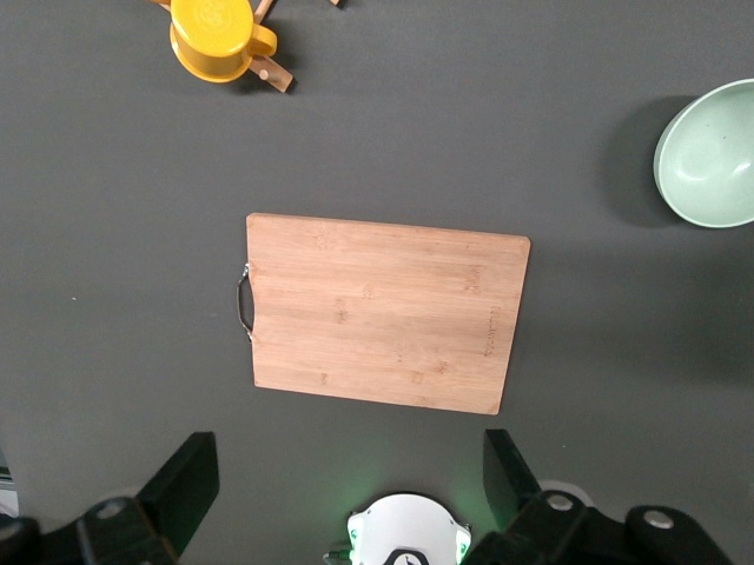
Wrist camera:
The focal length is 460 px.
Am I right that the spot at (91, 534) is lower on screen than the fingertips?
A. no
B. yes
B
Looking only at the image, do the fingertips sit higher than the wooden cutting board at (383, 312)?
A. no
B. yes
A
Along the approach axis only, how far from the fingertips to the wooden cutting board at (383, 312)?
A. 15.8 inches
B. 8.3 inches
A
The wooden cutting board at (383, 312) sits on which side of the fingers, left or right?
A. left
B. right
B
